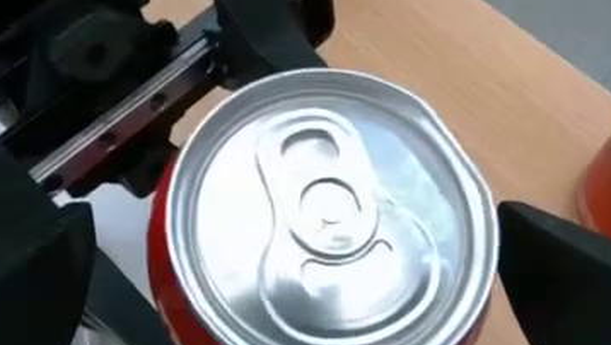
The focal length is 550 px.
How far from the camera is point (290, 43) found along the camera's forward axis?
159mm

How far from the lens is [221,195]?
0.312 ft

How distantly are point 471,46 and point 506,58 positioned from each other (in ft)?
0.057

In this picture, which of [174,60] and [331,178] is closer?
[331,178]

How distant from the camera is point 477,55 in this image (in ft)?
0.949

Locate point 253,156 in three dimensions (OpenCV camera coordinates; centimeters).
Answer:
(-0.9, -0.3, 9.8)

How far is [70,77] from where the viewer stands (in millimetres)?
151

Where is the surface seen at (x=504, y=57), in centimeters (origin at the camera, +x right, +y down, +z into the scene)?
(9.9, -5.8, 28.8)

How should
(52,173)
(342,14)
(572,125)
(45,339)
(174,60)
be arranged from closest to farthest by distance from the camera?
(45,339) < (52,173) < (174,60) < (572,125) < (342,14)

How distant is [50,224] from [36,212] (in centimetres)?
4.3

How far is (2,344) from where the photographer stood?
0.232 ft

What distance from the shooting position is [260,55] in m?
0.158

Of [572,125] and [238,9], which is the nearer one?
[238,9]

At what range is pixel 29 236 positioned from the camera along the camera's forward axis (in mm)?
84

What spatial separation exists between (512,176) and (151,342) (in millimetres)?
188

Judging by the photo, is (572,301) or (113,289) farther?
(113,289)

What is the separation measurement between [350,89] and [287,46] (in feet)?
0.194

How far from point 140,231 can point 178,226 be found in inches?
13.24

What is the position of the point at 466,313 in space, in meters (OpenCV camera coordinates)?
(0.025, 0.022, 0.091)

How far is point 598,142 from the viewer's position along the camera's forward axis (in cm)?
26.3

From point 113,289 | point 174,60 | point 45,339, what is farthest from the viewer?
point 174,60

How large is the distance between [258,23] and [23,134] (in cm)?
7.4

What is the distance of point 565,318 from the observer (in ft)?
0.306
